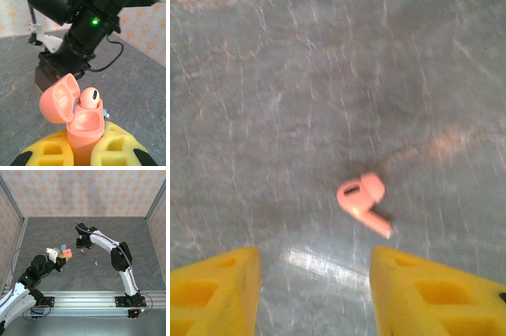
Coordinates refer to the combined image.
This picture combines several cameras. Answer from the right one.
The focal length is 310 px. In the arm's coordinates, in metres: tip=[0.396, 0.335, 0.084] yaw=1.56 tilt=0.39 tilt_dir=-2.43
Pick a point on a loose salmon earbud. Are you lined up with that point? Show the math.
Loose salmon earbud: at (364, 199)
Going straight down, the gripper lands at: (343, 205)
Error right in the picture ≈ 0.009 m
Error up in the picture ≈ 0.003 m
Picture right, in the arm's axes = (cos(yaw), sin(yaw)) = (cos(1.56), sin(1.56)) = (0.011, 1.000)
Picture up, in the arm's axes = (-sin(yaw), cos(yaw)) = (-1.000, 0.011)
Move = error right · picture right + error up · picture up = 0.009 · (0.011, 1.000) + 0.003 · (-1.000, 0.011) = (-0.003, 0.009) m
Target = tip + move = (0.396, 0.335) + (-0.003, 0.009) = (0.393, 0.344) m
Distance to move = √((-0.003)² + 0.009²) = 0.009 m
Lined up (within 0.02 m)? 0.009 < 0.02, so yes
